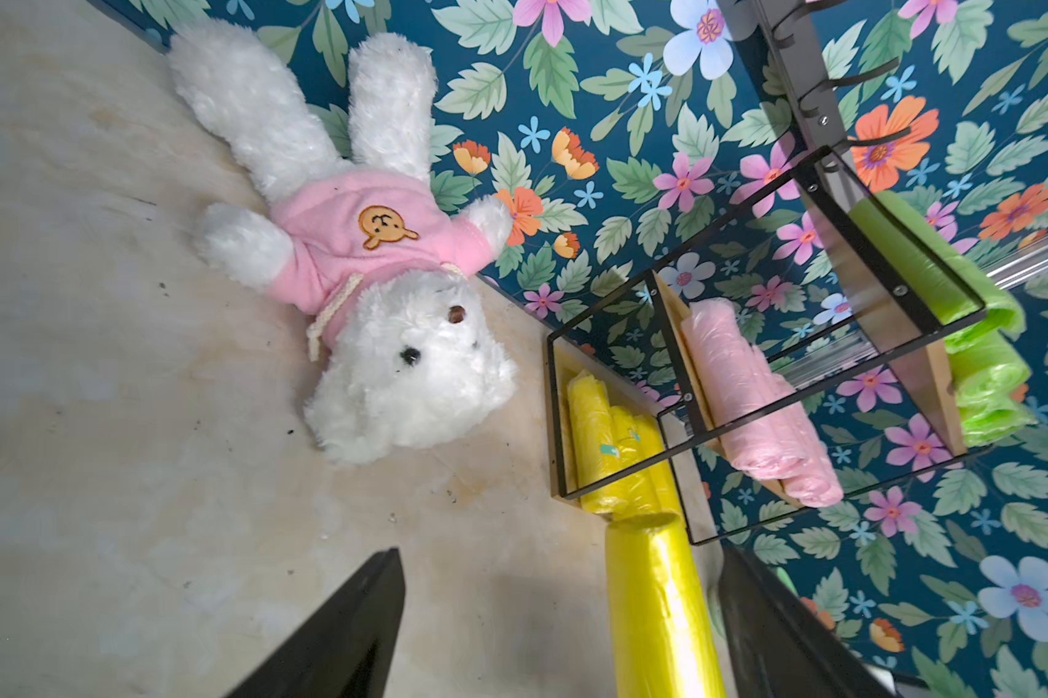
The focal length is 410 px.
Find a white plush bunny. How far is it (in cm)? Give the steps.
Location: (358, 251)
Edge pixels: (250, 30), (459, 435)
Apparent size = √((459 − 250)² + (435 − 30)²) = 456 px
Real size ≈ 31.1 cm
Depth = focal length × real size / apparent size = 410 × 31.1 / 456 = 28.0 cm
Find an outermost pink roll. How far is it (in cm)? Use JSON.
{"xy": [776, 448], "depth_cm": 34.9}
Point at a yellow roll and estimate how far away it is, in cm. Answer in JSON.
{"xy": [596, 450], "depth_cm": 45.1}
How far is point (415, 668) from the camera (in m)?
0.257
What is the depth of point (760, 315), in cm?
70.2
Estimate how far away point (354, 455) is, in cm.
26.9
